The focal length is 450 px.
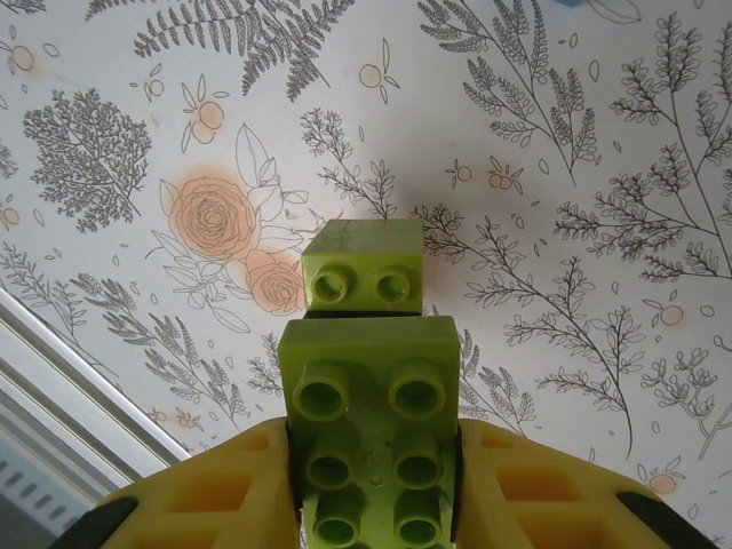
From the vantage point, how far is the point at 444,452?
8.5 cm

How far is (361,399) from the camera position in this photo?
0.273 feet

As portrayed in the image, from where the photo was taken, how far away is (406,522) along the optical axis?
0.085 m

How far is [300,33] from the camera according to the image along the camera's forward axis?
0.167 meters

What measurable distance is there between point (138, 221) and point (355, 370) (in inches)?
6.43

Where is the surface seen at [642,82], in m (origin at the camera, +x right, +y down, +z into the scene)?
(0.099, -0.069, 0.160)

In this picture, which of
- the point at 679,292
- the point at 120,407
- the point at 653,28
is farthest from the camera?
the point at 120,407

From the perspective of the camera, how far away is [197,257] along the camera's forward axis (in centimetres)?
20.5

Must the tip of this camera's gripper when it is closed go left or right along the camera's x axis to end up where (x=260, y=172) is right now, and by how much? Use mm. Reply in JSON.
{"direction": "left", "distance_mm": 47}

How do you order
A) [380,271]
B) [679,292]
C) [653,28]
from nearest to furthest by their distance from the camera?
[380,271], [653,28], [679,292]

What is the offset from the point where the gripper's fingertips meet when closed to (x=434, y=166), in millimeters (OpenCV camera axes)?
(25, -79, 86)

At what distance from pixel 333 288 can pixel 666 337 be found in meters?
0.161

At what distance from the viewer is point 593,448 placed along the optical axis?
218 mm

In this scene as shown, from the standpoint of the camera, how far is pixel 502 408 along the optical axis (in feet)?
0.706

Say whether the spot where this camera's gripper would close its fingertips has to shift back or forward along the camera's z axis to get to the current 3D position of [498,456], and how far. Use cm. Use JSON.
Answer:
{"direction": "back", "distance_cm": 1.9}

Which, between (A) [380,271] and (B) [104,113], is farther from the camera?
(B) [104,113]

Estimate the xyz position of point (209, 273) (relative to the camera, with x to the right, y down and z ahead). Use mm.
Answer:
(-74, 0, 207)

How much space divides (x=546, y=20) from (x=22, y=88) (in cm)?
21.2

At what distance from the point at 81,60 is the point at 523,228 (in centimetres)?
19.3

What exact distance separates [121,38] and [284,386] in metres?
0.167

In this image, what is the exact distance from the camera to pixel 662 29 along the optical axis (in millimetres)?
153

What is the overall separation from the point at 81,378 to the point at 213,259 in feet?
0.363

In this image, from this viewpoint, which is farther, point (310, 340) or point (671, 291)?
point (671, 291)

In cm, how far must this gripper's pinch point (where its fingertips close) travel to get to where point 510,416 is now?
14.5

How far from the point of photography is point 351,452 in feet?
0.276

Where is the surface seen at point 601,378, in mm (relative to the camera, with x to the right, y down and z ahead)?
(106, 48, 204)
